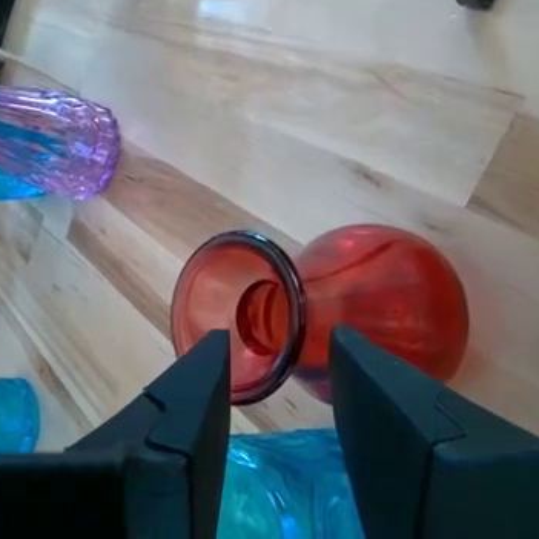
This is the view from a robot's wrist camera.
For this frame, decide whether the end effector is aligned with the red vase at (370, 280) to within 4.7cm.
(a) Yes
(b) No
Answer: (a) Yes
how far to the ribbed pink vase at (36, 131) from gripper tips in each direction
(a) 13cm to the left, 2cm down and 22cm forward
(b) 13cm to the right, 2cm up and 22cm forward
(c) 13cm to the left, 2cm up and 22cm forward
(d) 13cm to the right, 2cm down and 22cm forward
Answer: (c) 13cm to the left, 2cm up and 22cm forward
remaining fingertip advance to the red vase at (370, 280)?
(a) 10cm
(b) 5cm
Answer: (b) 5cm
